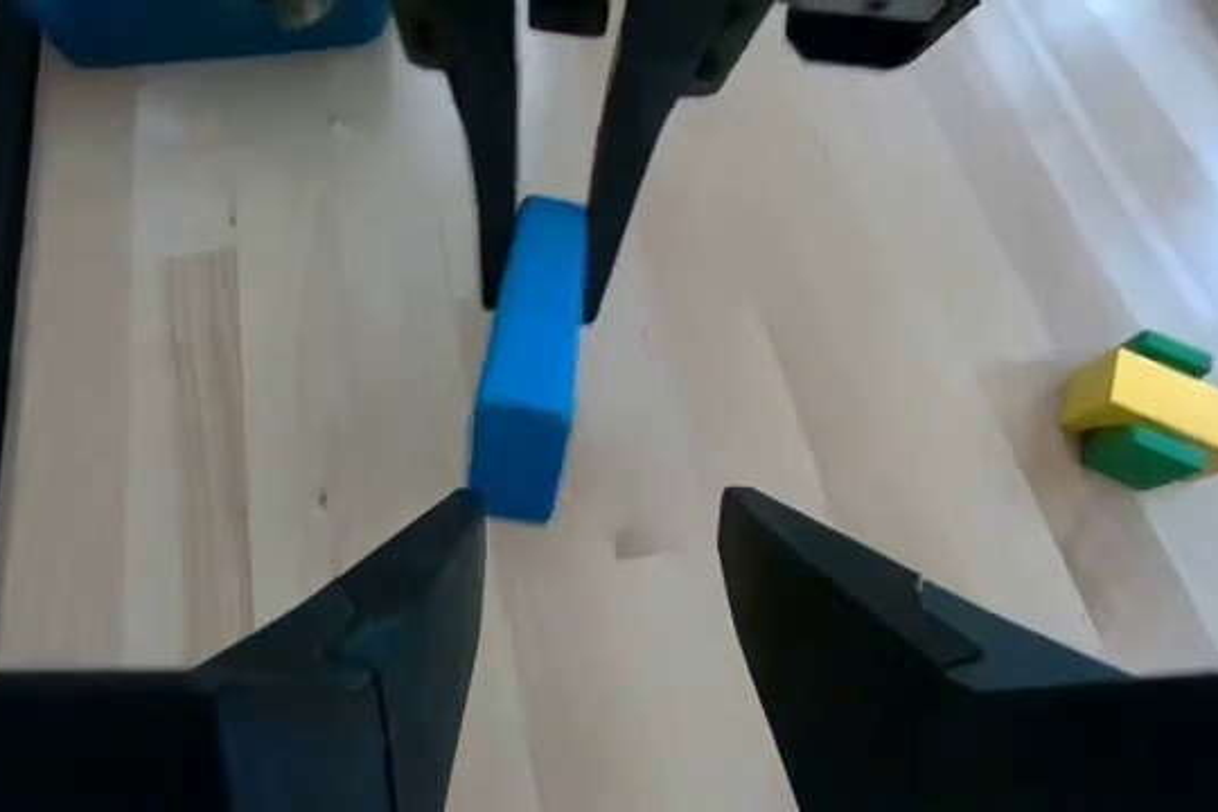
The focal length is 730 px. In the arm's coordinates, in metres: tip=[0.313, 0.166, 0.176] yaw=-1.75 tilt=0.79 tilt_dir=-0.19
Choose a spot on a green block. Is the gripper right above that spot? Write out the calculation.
Green block: pixel (1137, 454)
Where the gripper would land: (560, 658)
Gap right in the image ~ 0.243 m
Gap up in the image ~ 0.080 m
Image right, in the arm's axes = (cos(yaw), sin(yaw)) = (cos(-1.75), sin(-1.75)) = (-0.178, -0.984)
Image up, in the arm's axes = (-sin(yaw), cos(yaw)) = (0.984, -0.178)
Move = gap right * image right + gap up * image up = 0.243 * (-0.178, -0.984) + 0.080 * (0.984, -0.178) = (0.035, -0.253) m
Target = tip + move = (0.313, 0.166) + (0.035, -0.253) = (0.348, -0.087) m
Length of the move = sqrt(0.035**2 + (-0.253)**2) = 0.255 m
Lined up (within 0.02 m)? 0.255 >= 0.02, so no
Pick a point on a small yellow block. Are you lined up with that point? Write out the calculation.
Small yellow block: pixel (1126, 391)
Where the gripper would land: (560, 658)
Gap right in the image ~ 0.239 m
Gap up in the image ~ 0.105 m
Image right, in the arm's axes = (cos(yaw), sin(yaw)) = (cos(-1.75), sin(-1.75)) = (-0.178, -0.984)
Image up, in the arm's axes = (-sin(yaw), cos(yaw)) = (0.984, -0.178)
Move = gap right * image right + gap up * image up = 0.239 * (-0.178, -0.984) + 0.105 * (0.984, -0.178) = (0.061, -0.254) m
Target = tip + move = (0.313, 0.166) + (0.061, -0.254) = (0.374, -0.088) m
Length of the move = sqrt(0.061**2 + (-0.254)**2) = 0.261 m
Lined up (within 0.02 m)? 0.261 >= 0.02, so no
